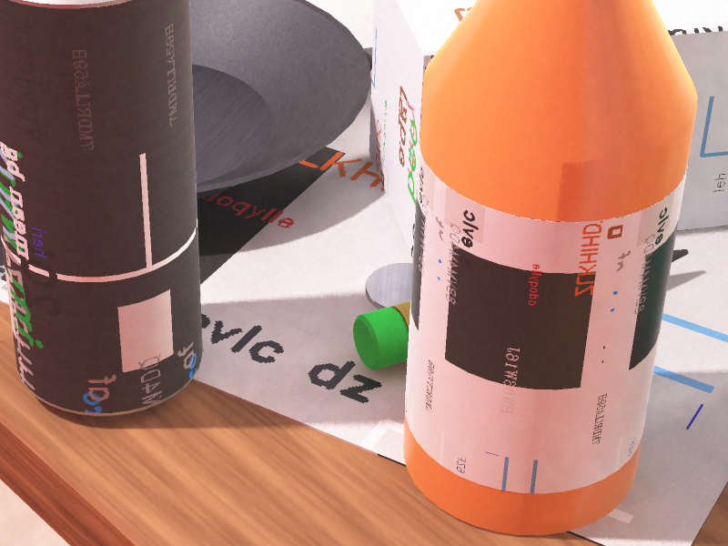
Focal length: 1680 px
Could you check which is nearer to the camera, pixel (667, 529) or pixel (612, 65)?

Pixel (612, 65).

Pixel (631, 418) from pixel (612, 65), distance (meters)?

About 0.103 m.

Depth reading at pixel (631, 418) (meters)?

About 0.427 m.

Please compute the straight-line distance between pixel (180, 232) and pixel (499, 475). (in meters)

About 0.105 m.

